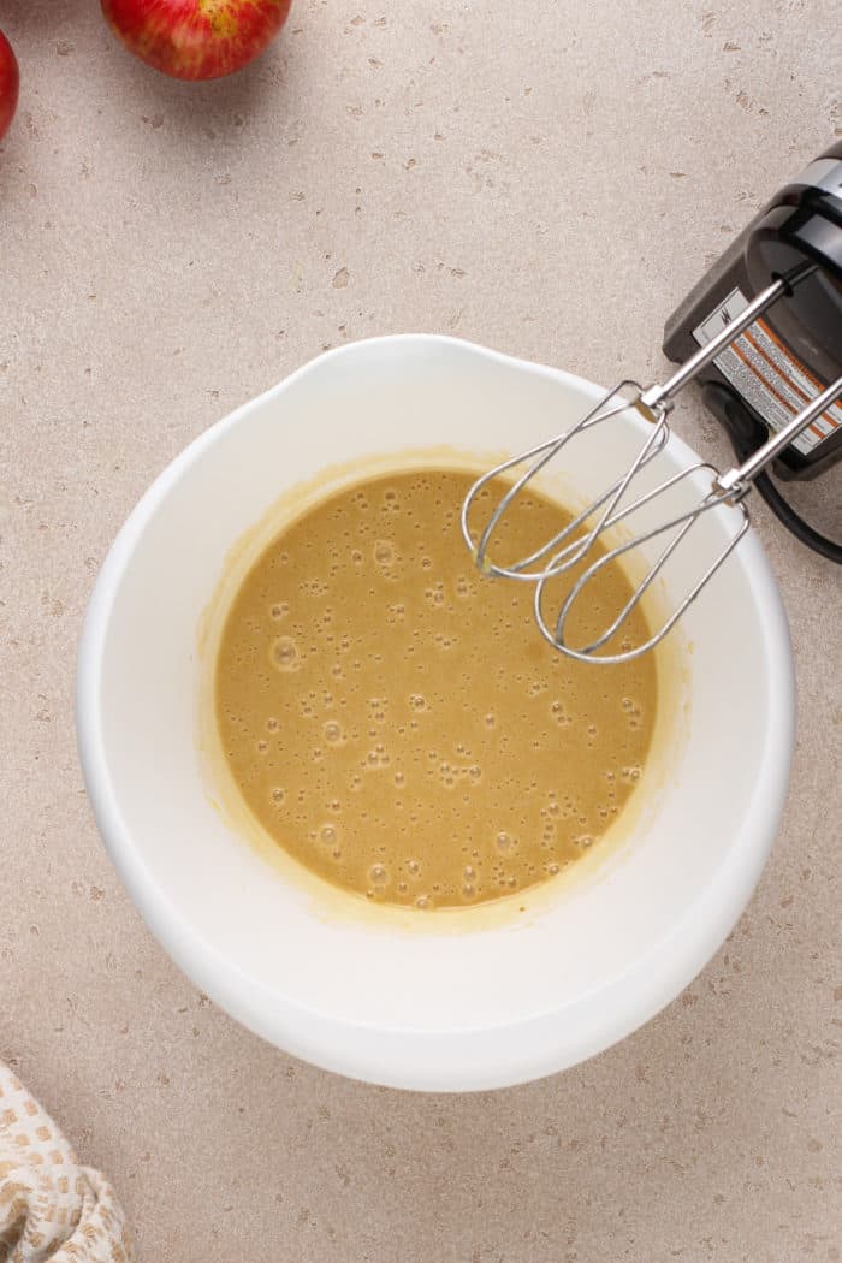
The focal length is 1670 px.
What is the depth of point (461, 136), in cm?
64.6
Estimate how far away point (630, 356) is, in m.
0.64
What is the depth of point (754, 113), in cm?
64.5
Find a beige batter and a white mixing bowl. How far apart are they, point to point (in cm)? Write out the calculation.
Beige batter: pixel (425, 700), depth ≈ 61.1 cm
White mixing bowl: pixel (420, 962), depth ≈ 60.1 cm
Offset in the image plane ≈ 9.4 cm
Depth offset = 61.1 - 60.1 = 1.0 cm
Distance = √(offset in the image plane² + depth offset²) = √(9.4² + 1.0²) = 9.5 cm
